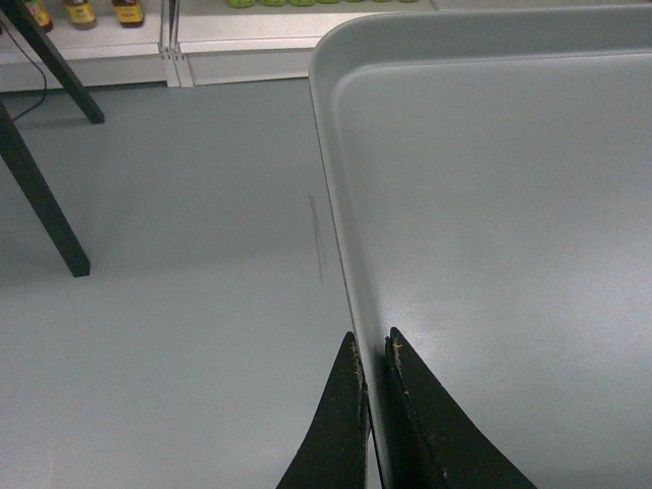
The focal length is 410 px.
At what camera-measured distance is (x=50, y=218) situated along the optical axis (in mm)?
885

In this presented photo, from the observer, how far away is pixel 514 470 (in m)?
0.061

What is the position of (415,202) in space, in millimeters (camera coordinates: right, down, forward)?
(26, -15, 128)

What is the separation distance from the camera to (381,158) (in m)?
0.136

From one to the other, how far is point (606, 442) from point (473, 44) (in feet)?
0.480

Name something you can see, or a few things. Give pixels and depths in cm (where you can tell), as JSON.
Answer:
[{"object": "tray", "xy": [489, 204], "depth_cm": 12.8}, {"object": "grey floor", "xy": [183, 306]}]

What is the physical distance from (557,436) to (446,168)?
0.275ft

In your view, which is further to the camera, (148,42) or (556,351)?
(148,42)

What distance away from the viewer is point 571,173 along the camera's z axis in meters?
0.136

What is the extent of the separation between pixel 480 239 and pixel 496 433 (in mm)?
53

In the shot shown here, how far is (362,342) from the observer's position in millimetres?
95

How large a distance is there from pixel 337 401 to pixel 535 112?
133mm

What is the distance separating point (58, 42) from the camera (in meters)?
1.209

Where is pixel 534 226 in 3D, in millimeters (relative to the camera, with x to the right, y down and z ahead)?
(61, -7, 124)

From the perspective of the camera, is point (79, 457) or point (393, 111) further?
point (79, 457)

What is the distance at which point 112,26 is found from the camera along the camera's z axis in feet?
4.137

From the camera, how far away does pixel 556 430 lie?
105 millimetres

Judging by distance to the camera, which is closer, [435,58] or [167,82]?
[435,58]
